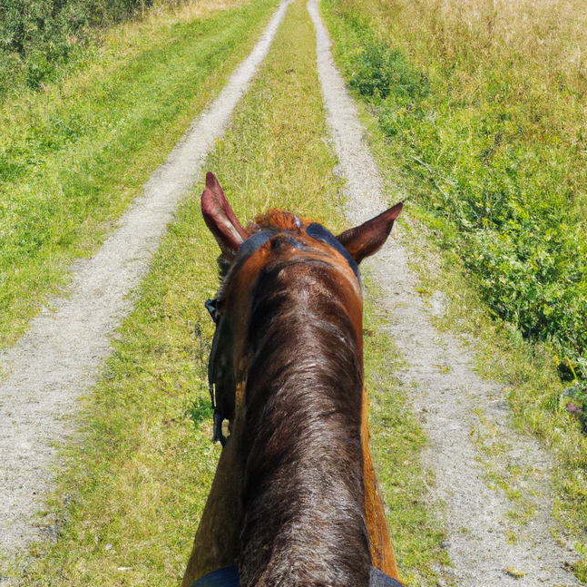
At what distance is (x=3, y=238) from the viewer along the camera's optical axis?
7828 mm

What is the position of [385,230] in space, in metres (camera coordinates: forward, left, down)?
(2.14, -0.30, -0.21)

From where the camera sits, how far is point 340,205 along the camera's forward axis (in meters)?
8.92

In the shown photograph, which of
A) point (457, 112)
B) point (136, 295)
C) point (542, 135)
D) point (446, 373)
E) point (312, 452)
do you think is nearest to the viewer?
point (312, 452)

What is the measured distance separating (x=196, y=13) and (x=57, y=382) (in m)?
26.6

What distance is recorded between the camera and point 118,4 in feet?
82.5

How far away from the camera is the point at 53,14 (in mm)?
17029

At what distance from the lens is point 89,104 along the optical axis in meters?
13.7

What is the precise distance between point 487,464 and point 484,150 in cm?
651

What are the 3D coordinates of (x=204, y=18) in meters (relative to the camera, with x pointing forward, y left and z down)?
(27.75, 3.87, -11.95)

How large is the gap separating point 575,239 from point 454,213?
6.74ft

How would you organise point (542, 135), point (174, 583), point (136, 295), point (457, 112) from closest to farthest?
point (174, 583) < point (136, 295) < point (542, 135) < point (457, 112)

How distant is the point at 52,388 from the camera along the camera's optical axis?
549 centimetres

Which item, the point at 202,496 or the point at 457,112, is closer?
the point at 202,496

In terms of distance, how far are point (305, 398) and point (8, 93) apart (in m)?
15.1

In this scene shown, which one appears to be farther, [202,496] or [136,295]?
[136,295]

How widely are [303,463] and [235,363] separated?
0.57 metres

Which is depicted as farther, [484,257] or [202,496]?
[484,257]

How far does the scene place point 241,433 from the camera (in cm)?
163

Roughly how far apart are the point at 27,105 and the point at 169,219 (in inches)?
268

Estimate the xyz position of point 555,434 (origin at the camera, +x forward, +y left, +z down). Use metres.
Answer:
(4.79, -1.85, 0.98)

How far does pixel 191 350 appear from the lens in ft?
19.7

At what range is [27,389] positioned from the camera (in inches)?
215
